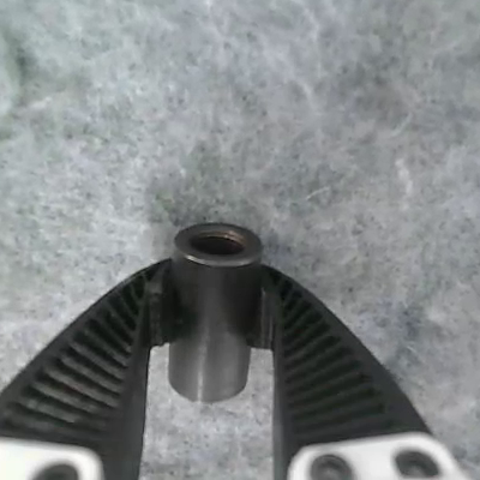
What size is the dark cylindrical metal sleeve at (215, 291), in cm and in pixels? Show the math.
Real size: about 3.7 cm
Edge pixels: (213, 401), (217, 224)
Size in pixels = sqrt((217 - 213)^2 + (401 - 224)^2) = 177 px
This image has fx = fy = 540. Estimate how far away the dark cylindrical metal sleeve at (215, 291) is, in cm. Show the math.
Distance = focal length * real size / size in pixels = 540 * 3.7 / 177 = 11.3 cm
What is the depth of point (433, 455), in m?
0.074
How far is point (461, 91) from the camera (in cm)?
10.9
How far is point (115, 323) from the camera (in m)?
0.102
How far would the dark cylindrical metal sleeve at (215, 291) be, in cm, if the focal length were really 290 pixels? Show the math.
Distance = focal length * real size / size in pixels = 290 * 3.7 / 177 = 6.1 cm
